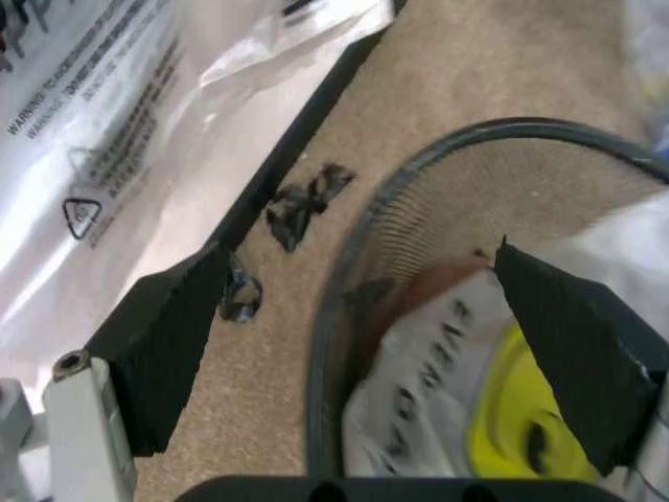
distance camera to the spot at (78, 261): 18.9 cm
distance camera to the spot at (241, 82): 24.8 cm
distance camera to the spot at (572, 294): 8.9 cm
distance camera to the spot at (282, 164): 46.2 cm
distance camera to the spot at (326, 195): 47.6 cm
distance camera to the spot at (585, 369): 8.4 cm
